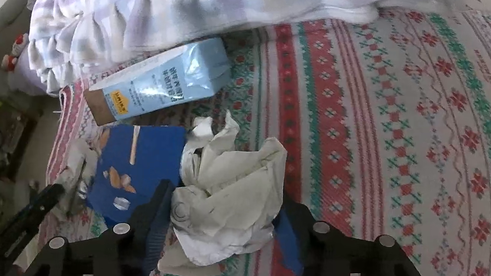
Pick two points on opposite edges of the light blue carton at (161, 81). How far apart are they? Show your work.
Real size ≈ 3.5 cm
Endpoints: (153, 56), (170, 106)
Size in pixels = √((170 − 153)² + (106 − 56)²) = 53 px
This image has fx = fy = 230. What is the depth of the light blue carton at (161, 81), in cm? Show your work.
Distance from the camera = focal length × real size / size in pixels = 230 × 3.5 / 53 = 15.2 cm
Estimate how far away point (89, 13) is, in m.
0.20
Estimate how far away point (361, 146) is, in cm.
11.4
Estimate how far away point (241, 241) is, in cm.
9.2
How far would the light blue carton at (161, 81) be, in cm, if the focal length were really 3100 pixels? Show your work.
Distance from the camera = focal length × real size / size in pixels = 3100 × 3.5 / 53 = 204.7 cm
